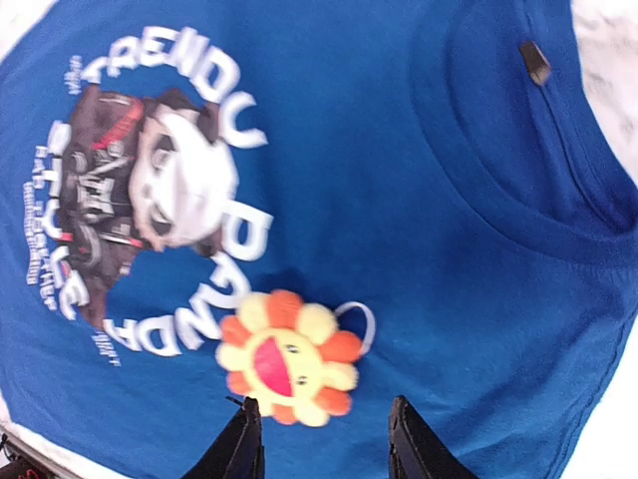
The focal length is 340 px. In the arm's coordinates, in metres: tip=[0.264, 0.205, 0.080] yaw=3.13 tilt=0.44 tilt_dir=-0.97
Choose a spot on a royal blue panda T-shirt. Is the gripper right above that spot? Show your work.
Royal blue panda T-shirt: at (204, 155)
Where the gripper would land: (353, 350)
Gap right in the image ≈ -0.079 m
Gap up in the image ≈ 0.091 m
Image right, in the arm's axes = (cos(yaw), sin(yaw)) = (cos(3.13), sin(3.13)) = (-1.000, 0.012)
Image up, in the arm's axes = (-sin(yaw), cos(yaw)) = (-0.012, -1.000)
Move = gap right × image right + gap up × image up = -0.079 × (-1.000, 0.012) + 0.091 × (-0.012, -1.000) = (0.078, -0.092) m
Goal = tip + move = (0.264, 0.205) + (0.078, -0.092) = (0.342, 0.113) m
Distance to move = √(0.078² + (-0.092)²) = 0.121 m
Lined up (within 0.02 m)? 0.121 ≥ 0.02, so no
